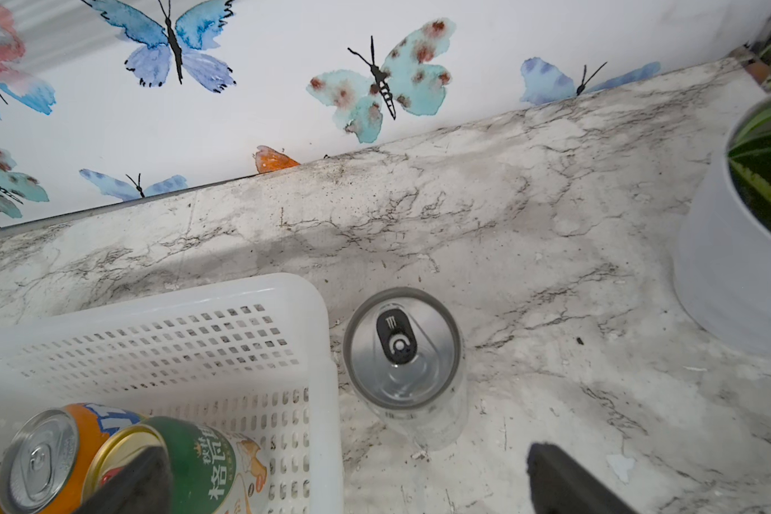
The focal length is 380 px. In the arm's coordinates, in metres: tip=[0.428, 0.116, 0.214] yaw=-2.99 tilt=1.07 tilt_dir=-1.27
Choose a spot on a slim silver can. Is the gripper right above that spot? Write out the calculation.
Slim silver can: pixel (404, 353)
Where the gripper would land: (420, 506)
Error right in the picture ≈ 0.013 m, ignoring height (the point only appears left of the landing spot because of the viewpoint)
Error up in the picture ≈ 0.050 m
Picture right, in the arm's axes = (cos(yaw), sin(yaw)) = (cos(-2.99), sin(-2.99)) = (-0.989, -0.151)
Picture up, in the arm's axes = (-sin(yaw), cos(yaw)) = (0.151, -0.989)
Move = error right * picture right + error up * picture up = 0.013 * (-0.989, -0.151) + 0.050 * (0.151, -0.989) = (-0.005, -0.051) m
New position = tip + move = (0.428, 0.116) + (-0.005, -0.051) = (0.423, 0.065) m
Length of the move = sqrt((-0.005)^2 + (-0.051)^2) = 0.051 m
Lined up (within 0.02 m)? 0.051 >= 0.02, so no
